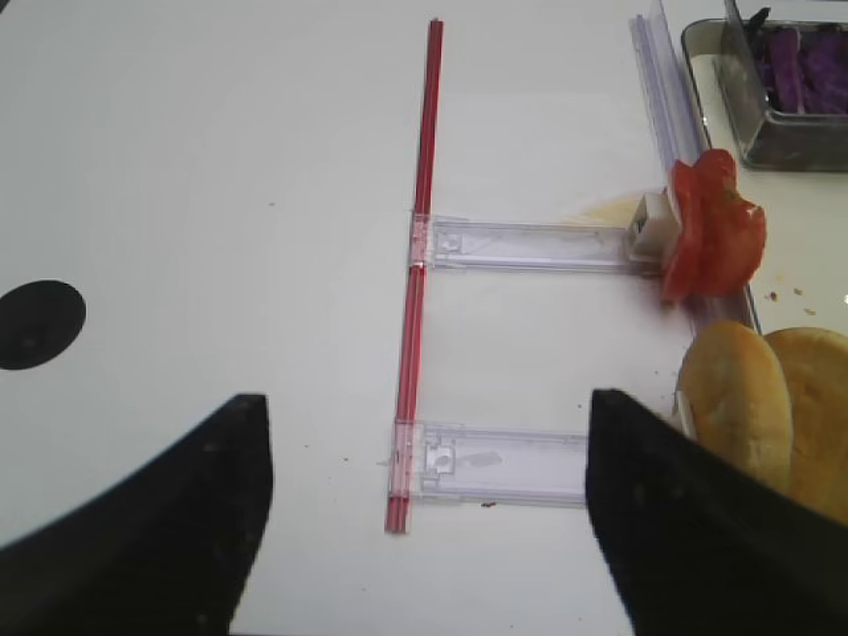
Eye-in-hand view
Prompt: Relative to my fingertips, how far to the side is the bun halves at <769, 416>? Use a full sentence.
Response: The lateral shift required before the jaws line up with the bun halves at <769, 416> is 5.0 in right.

